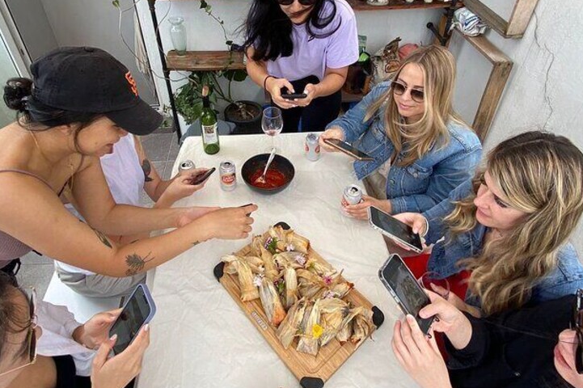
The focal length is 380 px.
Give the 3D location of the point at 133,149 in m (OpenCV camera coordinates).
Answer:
(-0.72, -0.20, 1.68)

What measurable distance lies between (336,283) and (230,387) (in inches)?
18.6

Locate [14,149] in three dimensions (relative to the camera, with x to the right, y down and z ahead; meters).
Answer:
(-0.83, -0.13, 1.10)

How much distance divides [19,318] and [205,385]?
519mm

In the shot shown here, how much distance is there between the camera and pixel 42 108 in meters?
1.05

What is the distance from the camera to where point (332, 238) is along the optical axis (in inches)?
59.4

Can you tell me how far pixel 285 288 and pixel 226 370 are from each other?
315 mm

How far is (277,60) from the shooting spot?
2.29m

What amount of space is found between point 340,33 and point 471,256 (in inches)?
55.1

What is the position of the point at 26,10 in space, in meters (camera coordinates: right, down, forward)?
(-2.22, -1.53, 3.07)

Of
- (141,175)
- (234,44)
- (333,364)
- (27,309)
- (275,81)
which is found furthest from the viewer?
(234,44)

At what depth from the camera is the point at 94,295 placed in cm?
157

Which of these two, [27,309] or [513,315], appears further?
[513,315]

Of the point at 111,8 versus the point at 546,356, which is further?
the point at 111,8

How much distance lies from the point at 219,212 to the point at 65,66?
65 cm

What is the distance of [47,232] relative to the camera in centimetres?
108

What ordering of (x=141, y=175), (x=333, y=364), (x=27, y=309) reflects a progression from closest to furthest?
(x=27, y=309) → (x=333, y=364) → (x=141, y=175)

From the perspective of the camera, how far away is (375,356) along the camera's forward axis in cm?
116

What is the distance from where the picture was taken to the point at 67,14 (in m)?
3.39

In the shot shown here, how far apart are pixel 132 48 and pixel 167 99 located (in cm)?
61

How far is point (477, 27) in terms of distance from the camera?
9.75 feet

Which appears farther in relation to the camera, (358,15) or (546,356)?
(358,15)

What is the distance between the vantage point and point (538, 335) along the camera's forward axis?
3.42 ft
